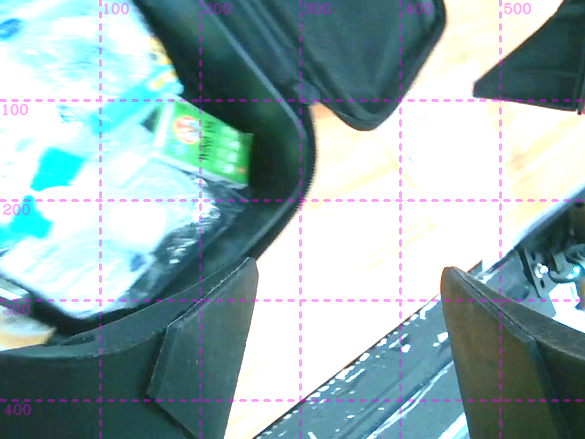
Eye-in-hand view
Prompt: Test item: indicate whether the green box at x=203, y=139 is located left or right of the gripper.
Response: left

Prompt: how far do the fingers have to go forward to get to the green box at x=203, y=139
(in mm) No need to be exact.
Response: 98 mm

